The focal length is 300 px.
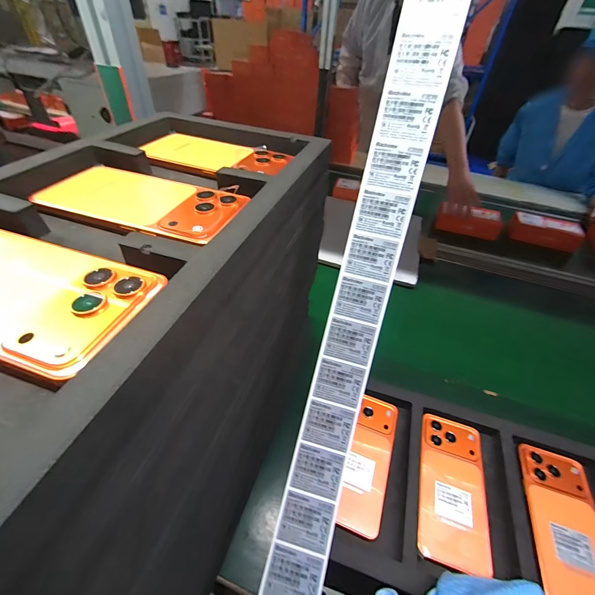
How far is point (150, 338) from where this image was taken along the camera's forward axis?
0.436 ft

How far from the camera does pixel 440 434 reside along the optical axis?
40.6 cm

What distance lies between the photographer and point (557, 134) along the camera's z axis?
1279 millimetres

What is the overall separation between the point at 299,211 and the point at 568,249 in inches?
41.16

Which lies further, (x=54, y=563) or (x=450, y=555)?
(x=450, y=555)

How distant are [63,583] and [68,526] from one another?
2.6 cm

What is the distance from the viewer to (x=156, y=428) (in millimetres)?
148

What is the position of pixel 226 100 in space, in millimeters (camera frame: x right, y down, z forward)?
(-341, -952, 1476)

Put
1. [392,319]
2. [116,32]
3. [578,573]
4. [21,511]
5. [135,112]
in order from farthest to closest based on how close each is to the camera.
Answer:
[392,319], [135,112], [116,32], [578,573], [21,511]

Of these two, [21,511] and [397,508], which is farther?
[397,508]

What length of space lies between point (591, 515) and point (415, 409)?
0.215 meters

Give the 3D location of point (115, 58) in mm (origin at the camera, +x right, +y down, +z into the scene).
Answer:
(-225, -294, 378)

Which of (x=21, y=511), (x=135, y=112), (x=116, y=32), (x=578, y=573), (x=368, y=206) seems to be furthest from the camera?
(x=135, y=112)

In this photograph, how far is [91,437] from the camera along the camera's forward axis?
0.359 ft

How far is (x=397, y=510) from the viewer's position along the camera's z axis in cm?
33.9

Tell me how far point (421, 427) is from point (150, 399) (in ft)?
1.275

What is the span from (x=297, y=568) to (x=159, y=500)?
13.7 centimetres

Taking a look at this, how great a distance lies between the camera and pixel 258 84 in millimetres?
1310

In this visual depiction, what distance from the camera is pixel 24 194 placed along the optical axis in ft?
0.795

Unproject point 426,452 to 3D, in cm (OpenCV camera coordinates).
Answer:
(16.8, 20.2, 39.0)

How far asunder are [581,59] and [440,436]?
5.181ft

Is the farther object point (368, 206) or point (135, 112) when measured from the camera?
point (135, 112)

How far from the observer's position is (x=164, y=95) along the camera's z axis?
3.734 ft
